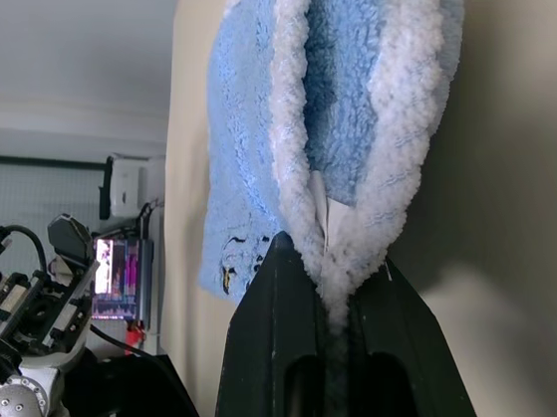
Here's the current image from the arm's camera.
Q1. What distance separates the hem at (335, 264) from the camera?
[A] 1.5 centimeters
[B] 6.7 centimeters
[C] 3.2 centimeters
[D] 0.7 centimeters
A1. [B] 6.7 centimeters

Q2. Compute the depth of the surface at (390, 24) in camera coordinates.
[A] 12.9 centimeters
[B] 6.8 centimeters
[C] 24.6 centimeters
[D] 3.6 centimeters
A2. [B] 6.8 centimeters

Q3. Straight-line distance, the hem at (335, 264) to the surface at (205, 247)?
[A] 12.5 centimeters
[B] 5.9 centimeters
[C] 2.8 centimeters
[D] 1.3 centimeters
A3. [A] 12.5 centimeters

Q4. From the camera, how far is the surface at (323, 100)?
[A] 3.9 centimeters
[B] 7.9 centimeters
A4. [B] 7.9 centimeters

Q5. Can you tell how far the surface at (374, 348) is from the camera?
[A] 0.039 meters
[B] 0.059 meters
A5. [B] 0.059 meters

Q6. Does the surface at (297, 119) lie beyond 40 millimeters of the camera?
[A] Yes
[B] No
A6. [A] Yes

